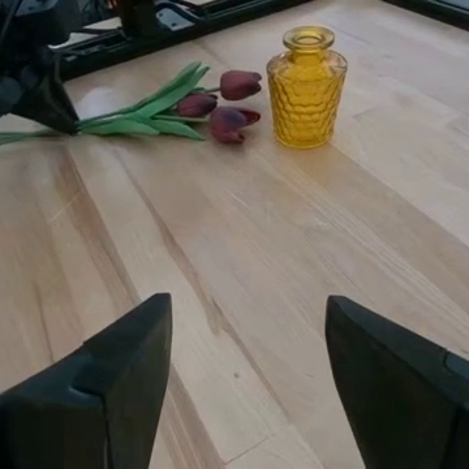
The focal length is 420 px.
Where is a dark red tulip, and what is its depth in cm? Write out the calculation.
Position in the image: (240, 86)
Edges: (220, 85), (259, 85)
Apparent size = 259 − 220 = 39 px
True size ≈ 4.3 cm
Depth = focal length × true size / apparent size = 420 × 4.3 / 39 = 46.3 cm
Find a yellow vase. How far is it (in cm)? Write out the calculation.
Position in the image: (306, 71)
Edges: (306, 26), (306, 147)
Apparent size = 147 − 26 = 121 px
True size ≈ 10.9 cm
Depth = focal length × true size / apparent size = 420 × 10.9 / 121 = 37.8 cm
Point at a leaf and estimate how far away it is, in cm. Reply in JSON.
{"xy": [167, 99], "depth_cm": 47.4}
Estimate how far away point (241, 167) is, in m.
0.41
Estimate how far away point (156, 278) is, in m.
0.33
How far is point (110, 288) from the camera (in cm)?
32.9
